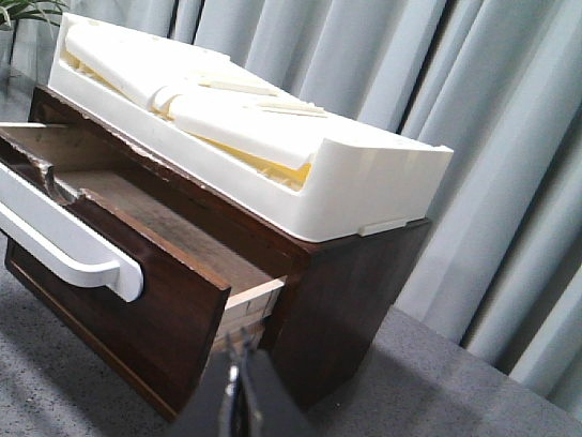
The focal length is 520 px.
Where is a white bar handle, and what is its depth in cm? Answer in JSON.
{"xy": [79, 256], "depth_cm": 37.0}
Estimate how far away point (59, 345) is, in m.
0.504
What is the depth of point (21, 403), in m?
0.427
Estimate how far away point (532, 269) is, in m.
0.743
